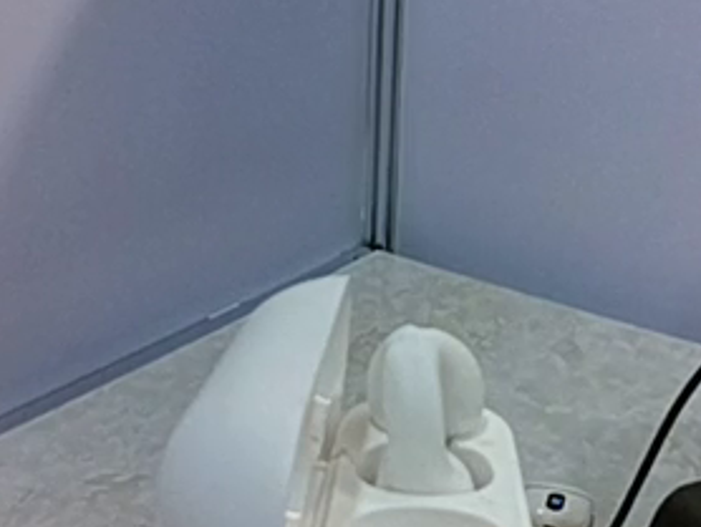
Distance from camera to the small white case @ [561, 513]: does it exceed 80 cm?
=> No.
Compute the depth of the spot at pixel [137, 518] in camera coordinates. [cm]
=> 59.7 cm.
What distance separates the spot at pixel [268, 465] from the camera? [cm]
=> 7.4 cm.
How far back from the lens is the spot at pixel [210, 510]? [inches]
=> 2.9 in.
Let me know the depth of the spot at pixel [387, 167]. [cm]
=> 109.9 cm.
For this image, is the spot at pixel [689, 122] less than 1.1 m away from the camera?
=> Yes.
